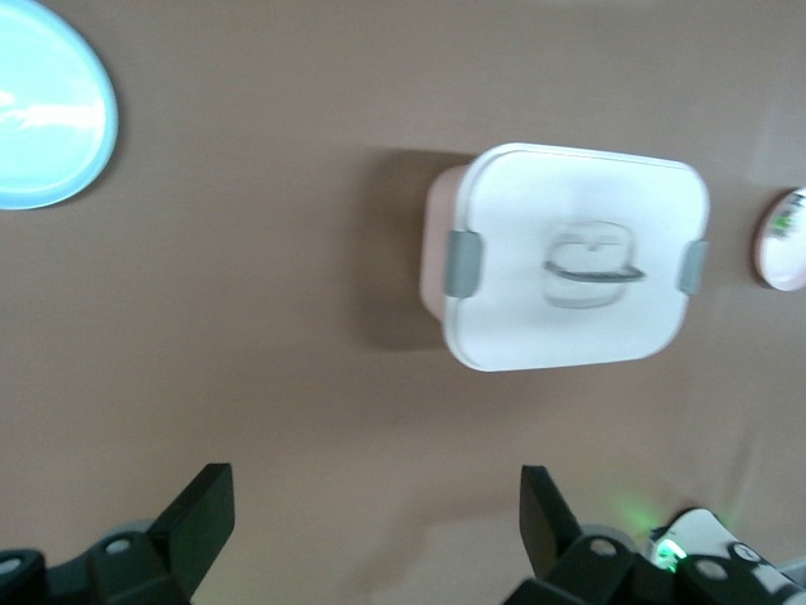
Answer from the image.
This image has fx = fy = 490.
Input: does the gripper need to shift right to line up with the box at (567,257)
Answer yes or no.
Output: yes
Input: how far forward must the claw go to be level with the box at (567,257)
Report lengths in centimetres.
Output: 36.8 centimetres forward.
